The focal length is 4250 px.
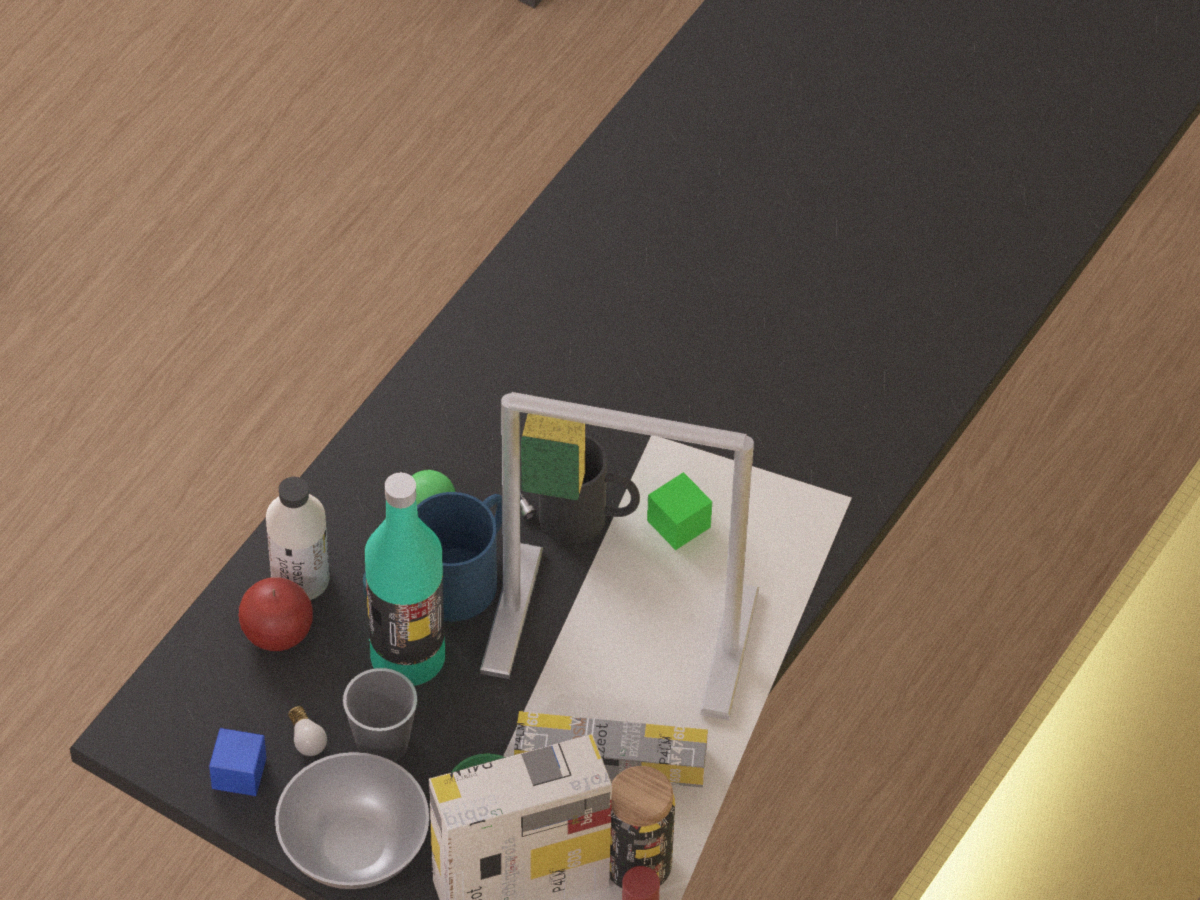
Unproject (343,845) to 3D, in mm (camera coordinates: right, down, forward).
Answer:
(-253, 390, 4194)

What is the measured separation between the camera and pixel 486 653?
4.32m

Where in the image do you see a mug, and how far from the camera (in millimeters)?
[465, 549], 4400 millimeters

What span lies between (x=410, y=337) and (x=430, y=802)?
156.2 centimetres

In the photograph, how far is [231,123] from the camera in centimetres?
573.9

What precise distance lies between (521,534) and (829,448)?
1.125 ft

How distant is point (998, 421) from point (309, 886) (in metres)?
1.59

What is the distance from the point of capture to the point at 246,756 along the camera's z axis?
4.20m

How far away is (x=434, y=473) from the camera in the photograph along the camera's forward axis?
14.424 ft

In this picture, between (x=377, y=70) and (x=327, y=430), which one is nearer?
(x=327, y=430)

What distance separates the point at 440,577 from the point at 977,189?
866 millimetres

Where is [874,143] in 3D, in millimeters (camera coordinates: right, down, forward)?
(306, -341, 4729)

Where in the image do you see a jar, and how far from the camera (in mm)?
[641, 823], 4062 mm

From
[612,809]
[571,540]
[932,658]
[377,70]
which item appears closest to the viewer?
[612,809]

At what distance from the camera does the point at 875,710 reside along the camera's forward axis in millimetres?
5211

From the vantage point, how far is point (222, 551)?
5.33m

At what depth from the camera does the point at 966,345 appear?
4.57 m

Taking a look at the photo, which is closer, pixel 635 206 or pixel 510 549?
pixel 510 549

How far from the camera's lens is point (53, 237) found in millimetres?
5621
